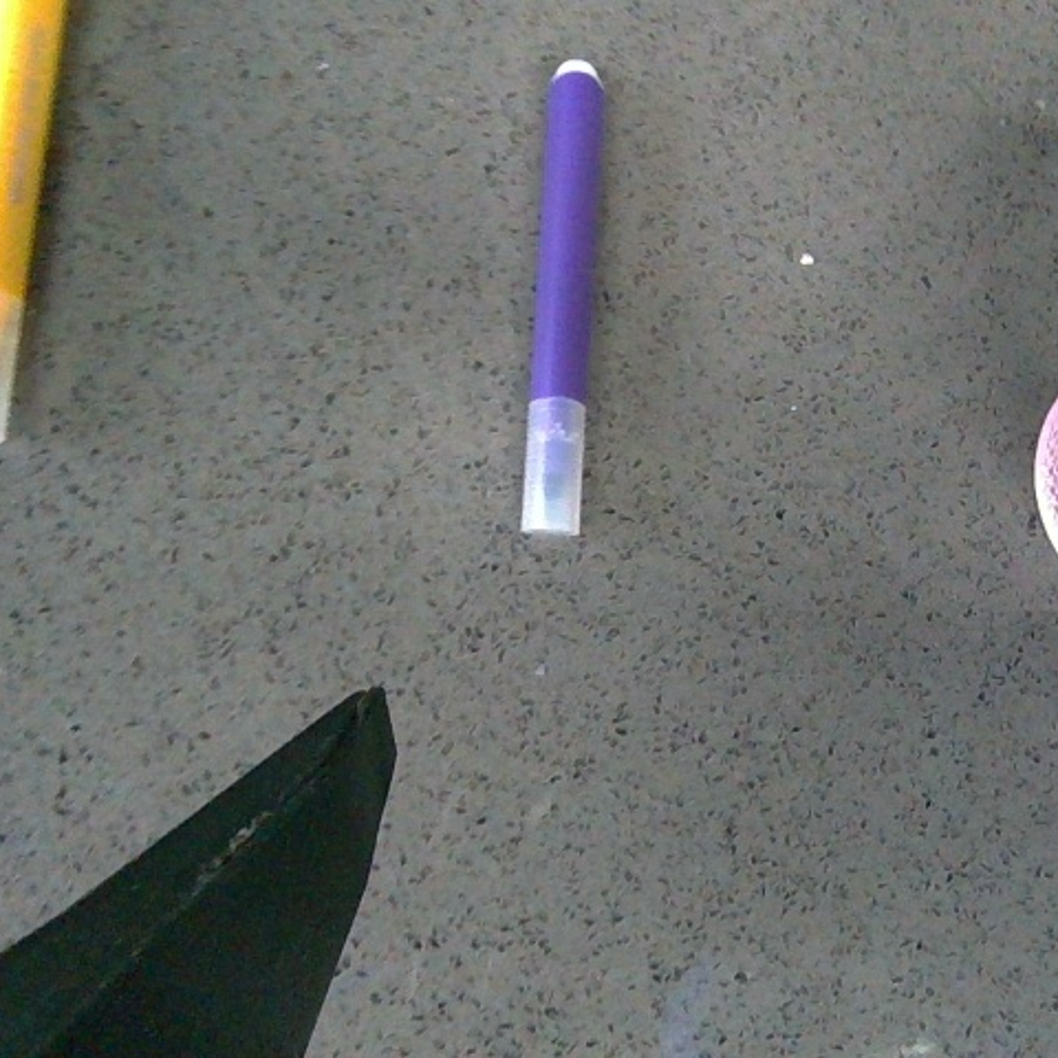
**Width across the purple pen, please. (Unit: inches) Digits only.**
0.5

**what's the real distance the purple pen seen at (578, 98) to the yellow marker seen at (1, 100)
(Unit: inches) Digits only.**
5.5

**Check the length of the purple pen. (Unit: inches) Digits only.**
5.0

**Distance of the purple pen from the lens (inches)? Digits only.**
9.3

